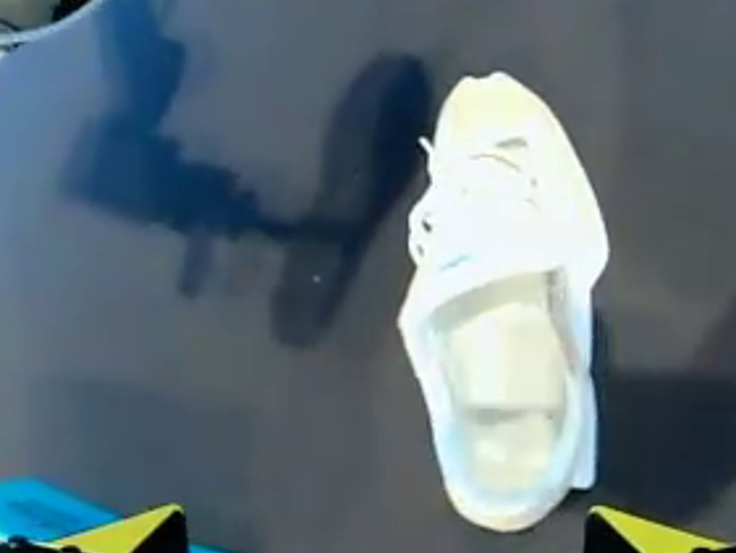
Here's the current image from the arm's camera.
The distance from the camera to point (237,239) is 18.8 inches.
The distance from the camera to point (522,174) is 12.1 inches.
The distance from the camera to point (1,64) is 30.0 inches.
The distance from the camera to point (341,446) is 16.2 inches.
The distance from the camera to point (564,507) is 13.3 inches.
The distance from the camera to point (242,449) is 17.7 inches.
